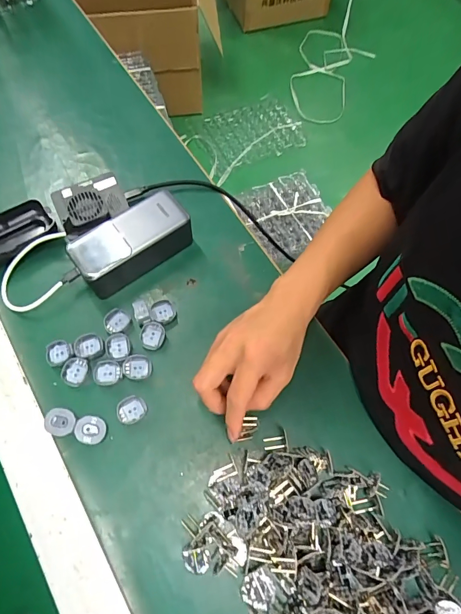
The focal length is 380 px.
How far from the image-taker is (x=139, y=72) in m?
1.18

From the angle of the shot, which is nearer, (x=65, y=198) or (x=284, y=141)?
(x=65, y=198)

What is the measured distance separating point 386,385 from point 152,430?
230 mm

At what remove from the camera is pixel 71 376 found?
1.277 ft

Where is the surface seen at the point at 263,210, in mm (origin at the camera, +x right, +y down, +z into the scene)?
(105, -305, 1206)

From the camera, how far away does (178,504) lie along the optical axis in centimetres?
35.4

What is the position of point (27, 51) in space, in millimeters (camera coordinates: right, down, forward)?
(-307, -386, 571)

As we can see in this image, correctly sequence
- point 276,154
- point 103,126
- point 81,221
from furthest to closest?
point 276,154
point 103,126
point 81,221

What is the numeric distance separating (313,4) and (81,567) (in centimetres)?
213.2

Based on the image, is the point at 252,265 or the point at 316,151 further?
the point at 316,151

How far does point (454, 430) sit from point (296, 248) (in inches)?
36.94

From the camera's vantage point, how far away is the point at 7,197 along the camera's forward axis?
0.47 m

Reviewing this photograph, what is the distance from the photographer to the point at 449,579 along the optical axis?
0.34 metres

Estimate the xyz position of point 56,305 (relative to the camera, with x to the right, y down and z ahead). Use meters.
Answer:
(-0.190, -0.002, 0.414)

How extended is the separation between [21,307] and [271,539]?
1.119ft

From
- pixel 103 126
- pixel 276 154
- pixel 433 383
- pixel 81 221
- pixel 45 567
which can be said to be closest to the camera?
pixel 433 383

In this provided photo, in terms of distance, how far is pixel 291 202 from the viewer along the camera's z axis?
48.20 inches

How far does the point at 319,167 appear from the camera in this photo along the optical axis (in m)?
1.56

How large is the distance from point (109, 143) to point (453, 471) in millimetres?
524

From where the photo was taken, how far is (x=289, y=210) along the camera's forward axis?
118.7cm

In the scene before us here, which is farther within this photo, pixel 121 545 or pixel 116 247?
pixel 116 247

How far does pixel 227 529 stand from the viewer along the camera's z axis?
13.58 inches

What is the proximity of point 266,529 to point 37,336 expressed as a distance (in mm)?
300
